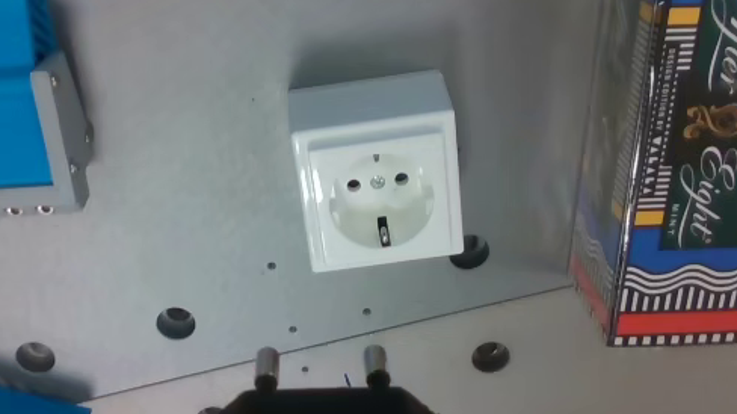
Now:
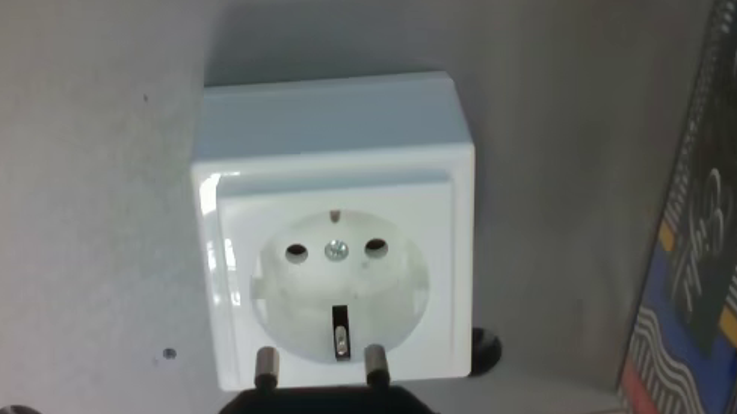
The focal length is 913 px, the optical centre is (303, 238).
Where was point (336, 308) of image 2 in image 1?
[379, 218]
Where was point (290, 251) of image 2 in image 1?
[350, 185]
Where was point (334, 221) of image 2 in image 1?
[376, 161]
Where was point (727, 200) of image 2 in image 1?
[609, 134]
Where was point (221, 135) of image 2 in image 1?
[305, 117]
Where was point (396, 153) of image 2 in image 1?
[409, 119]
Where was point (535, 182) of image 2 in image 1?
[499, 135]
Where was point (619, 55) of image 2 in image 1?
[544, 51]
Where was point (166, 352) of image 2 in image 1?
[269, 265]
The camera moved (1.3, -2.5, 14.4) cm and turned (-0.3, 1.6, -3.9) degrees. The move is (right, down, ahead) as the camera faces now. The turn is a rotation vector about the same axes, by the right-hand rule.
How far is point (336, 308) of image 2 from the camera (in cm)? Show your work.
Same point in image 1: (379, 218)
Lens distortion: small
Corrected for the turn = (379, 218) rotated by (0.3, -1.6, 3.9) degrees = (355, 218)
Parallax in y = 218 − 308 = -90 px
Pixels from centre = 218 − 238 = -20 px
Depth = (focal length × move down − pixels from centre × move ahead) ÷ parallax = (913 × (-2.5) − (-20) × 14.4) ÷ (-90) = (-2282.5 − (-288)) ÷ (-90) = -1994.5 ÷ (-90) = 22.2 cm
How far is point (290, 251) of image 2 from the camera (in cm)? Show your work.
Same point in image 1: (350, 185)
Lens distortion: small
Corrected for the turn = (350, 185) rotated by (0.3, -1.6, 3.9) degrees = (328, 183)
Parallax in y = 183 − 251 = -68 px
Pixels from centre = 183 − 238 = -55 px
Depth = (focal length × move down − pixels from centre × move ahead) ÷ parallax = (913 × (-2.5) − (-55) × 14.4) ÷ (-68) = (-2282.5 − (-792)) ÷ (-68) = -1490.5 ÷ (-68) = 21.9 cm
